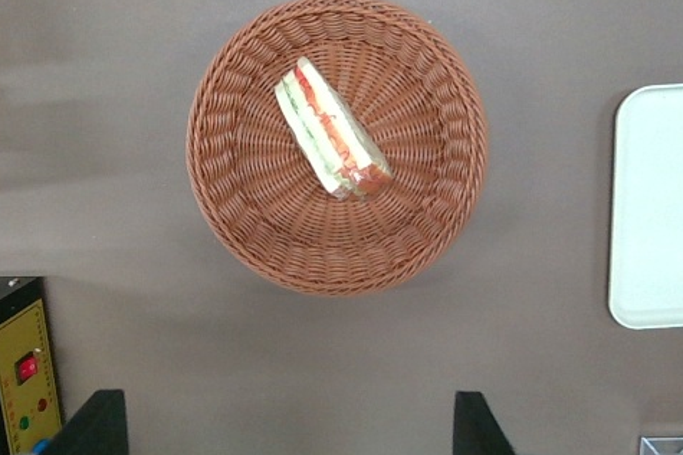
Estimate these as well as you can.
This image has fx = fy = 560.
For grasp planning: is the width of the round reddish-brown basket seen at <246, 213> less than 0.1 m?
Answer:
nope
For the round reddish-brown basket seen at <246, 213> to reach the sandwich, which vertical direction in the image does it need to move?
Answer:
up
